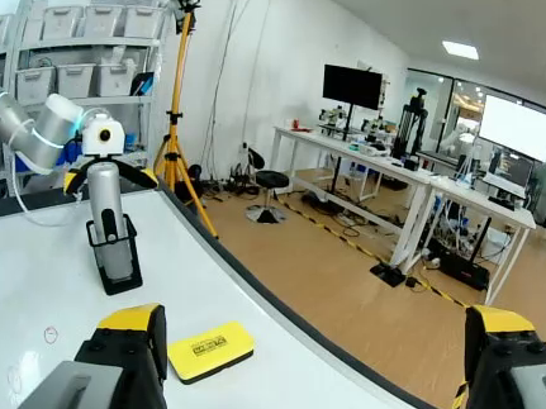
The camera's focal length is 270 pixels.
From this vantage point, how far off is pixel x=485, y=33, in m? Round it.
Somewhere near 2.18 m.
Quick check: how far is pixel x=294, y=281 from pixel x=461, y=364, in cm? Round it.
~114 cm
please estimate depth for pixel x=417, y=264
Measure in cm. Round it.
It's 193 cm away.
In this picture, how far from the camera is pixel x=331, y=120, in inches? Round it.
Estimated at 117 in.
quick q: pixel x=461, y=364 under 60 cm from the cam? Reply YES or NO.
NO.
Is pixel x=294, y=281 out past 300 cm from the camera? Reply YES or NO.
NO.
